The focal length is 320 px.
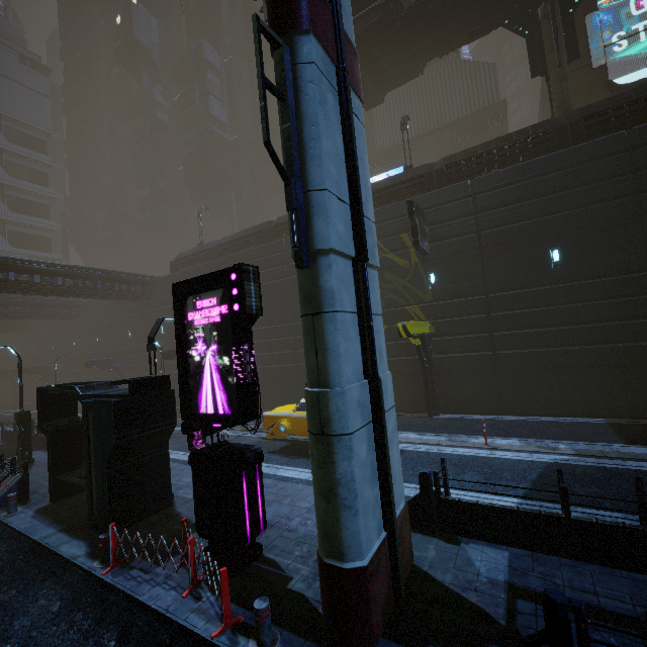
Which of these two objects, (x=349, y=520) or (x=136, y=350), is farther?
(x=136, y=350)

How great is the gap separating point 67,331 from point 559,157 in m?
50.0

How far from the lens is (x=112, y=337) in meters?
34.8

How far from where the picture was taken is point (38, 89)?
192 ft

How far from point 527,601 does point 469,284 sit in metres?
13.9

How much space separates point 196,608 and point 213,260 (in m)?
24.6

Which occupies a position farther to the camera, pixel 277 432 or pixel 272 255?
pixel 272 255

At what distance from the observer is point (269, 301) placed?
23531 millimetres

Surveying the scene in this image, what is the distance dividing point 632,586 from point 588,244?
13.6 meters

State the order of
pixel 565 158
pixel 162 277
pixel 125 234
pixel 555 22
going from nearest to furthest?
pixel 565 158
pixel 555 22
pixel 162 277
pixel 125 234

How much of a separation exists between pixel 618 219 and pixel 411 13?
660 inches

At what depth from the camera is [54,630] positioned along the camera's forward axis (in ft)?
20.9

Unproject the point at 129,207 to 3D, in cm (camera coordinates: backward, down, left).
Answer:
(-5812, -2080, 3478)

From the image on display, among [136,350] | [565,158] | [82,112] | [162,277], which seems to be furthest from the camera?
[82,112]

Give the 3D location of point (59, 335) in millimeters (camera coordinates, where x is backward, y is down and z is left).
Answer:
(-41094, 1477, 33581)

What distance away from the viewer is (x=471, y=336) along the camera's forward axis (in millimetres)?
16406

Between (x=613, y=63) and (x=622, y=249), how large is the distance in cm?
1761

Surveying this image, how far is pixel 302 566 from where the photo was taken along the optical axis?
6.36 m

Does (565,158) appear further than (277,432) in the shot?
Yes

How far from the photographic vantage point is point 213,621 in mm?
5270

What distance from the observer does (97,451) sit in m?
8.39

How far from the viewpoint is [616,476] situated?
870 cm

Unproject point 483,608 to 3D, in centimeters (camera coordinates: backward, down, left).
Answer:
(-502, 442, -249)
